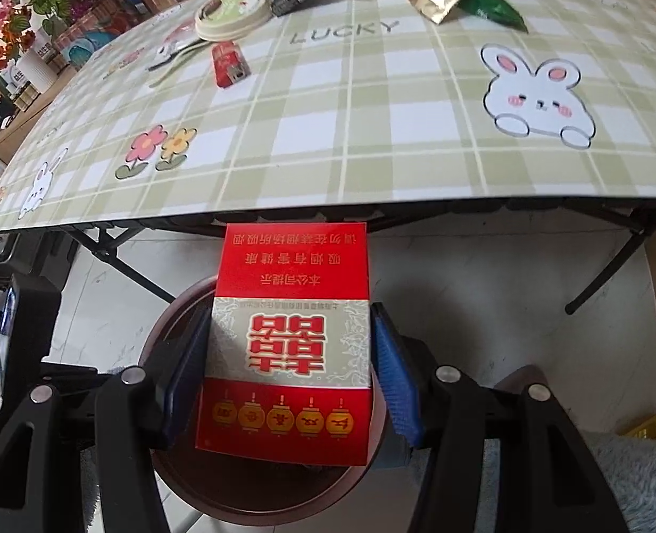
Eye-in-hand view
Which is closer to the camera if you compare the green checked tablecloth near (396, 113) and the red lighter near (228, 63)? Answer: the green checked tablecloth
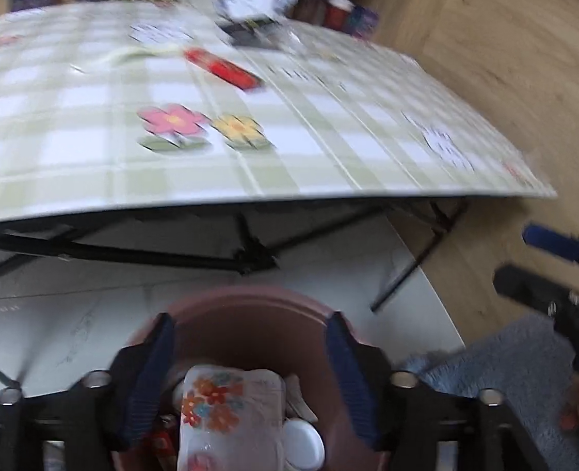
Which is closer to the camera if you compare the spot at pixel (352, 342) and the white lid near (302, 448)? Answer: the spot at pixel (352, 342)
